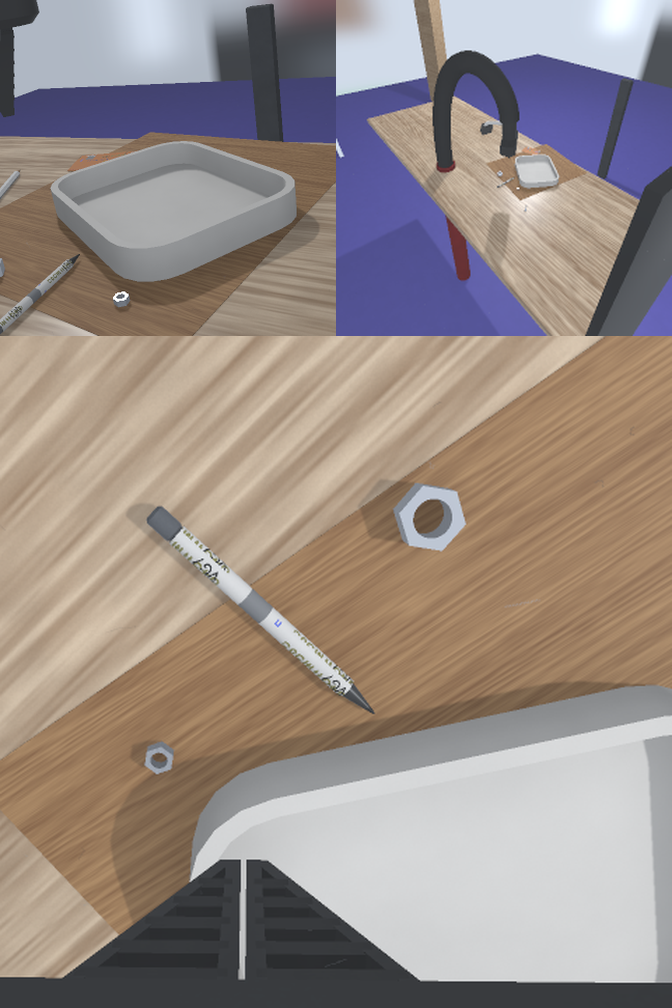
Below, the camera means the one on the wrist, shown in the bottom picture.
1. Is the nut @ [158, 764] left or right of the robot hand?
left
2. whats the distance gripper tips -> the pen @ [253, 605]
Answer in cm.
around 13.0 centimetres
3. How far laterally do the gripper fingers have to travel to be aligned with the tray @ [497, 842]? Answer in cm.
9.7 centimetres to the right
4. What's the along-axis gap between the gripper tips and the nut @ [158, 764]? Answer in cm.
around 13.3 centimetres
